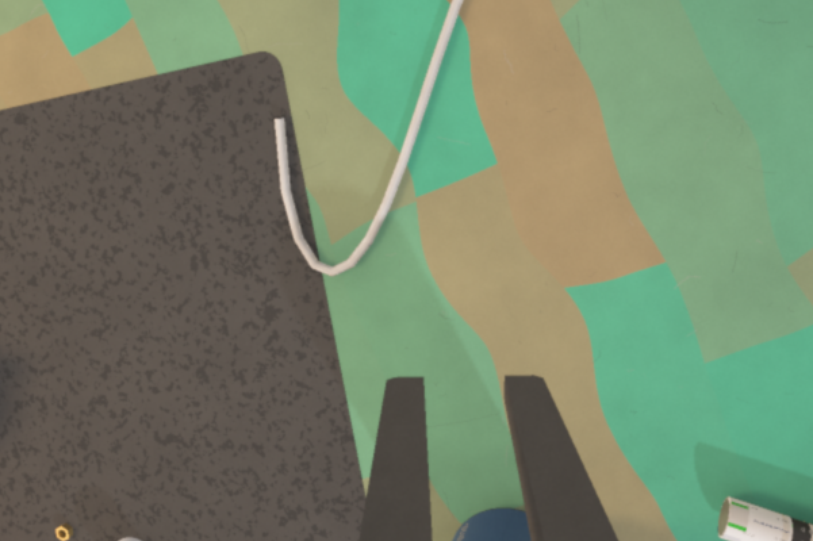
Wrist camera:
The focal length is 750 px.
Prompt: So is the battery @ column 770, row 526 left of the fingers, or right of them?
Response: right

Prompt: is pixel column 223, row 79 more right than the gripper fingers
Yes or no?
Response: no

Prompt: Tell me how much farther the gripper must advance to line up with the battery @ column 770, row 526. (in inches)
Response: around 7.0 in

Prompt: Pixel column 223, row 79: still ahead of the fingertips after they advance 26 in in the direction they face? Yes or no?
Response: no

